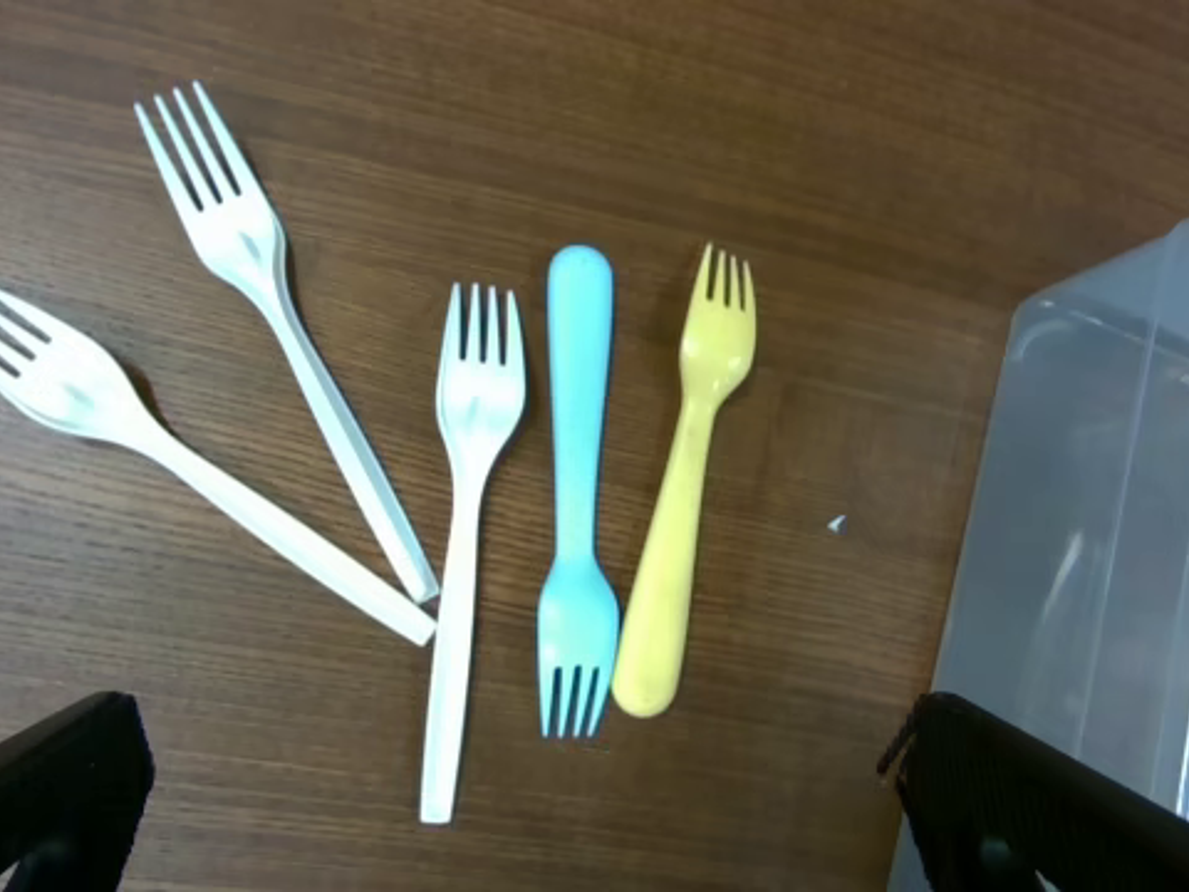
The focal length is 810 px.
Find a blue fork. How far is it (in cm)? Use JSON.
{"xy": [575, 618], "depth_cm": 24.7}
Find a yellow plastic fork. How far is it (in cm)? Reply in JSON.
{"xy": [719, 323], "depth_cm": 26.8}
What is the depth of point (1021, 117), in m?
0.318
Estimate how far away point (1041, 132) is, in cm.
31.8
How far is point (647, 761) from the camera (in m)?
0.255
